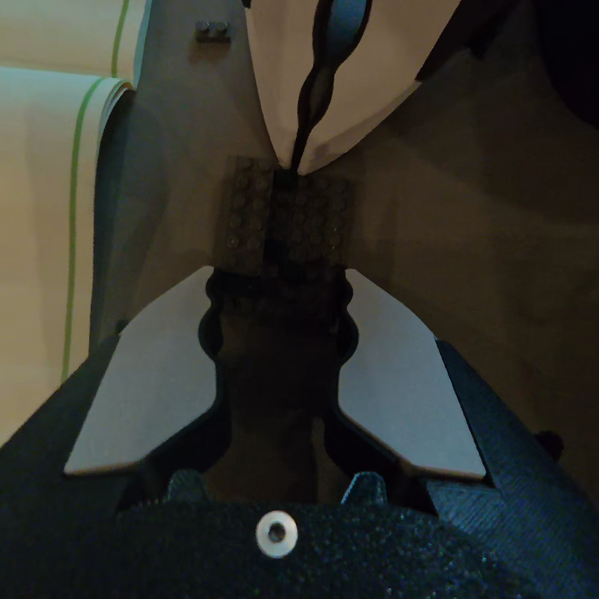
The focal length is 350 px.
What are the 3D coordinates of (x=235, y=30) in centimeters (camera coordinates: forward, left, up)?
(15.7, 3.0, 12.5)

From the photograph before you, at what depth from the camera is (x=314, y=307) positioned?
14.2 centimetres

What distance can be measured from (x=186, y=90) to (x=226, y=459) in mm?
161

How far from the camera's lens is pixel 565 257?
158 mm

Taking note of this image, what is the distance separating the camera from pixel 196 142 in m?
0.15

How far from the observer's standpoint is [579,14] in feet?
0.50

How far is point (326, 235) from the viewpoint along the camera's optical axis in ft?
0.48

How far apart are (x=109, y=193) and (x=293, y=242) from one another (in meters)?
0.08

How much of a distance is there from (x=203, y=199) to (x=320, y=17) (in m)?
0.08

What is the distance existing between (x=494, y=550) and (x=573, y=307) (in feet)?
0.46

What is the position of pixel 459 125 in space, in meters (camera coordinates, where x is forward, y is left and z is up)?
(0.161, -0.072, 0.080)

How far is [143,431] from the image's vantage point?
0.07 m

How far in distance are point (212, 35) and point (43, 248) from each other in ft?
0.39

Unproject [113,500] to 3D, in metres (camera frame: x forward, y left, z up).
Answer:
(0.055, 0.031, -0.033)

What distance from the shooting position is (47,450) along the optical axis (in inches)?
2.41

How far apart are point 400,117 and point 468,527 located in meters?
0.16

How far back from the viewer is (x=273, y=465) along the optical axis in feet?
0.46

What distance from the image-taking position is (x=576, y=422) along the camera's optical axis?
150 mm
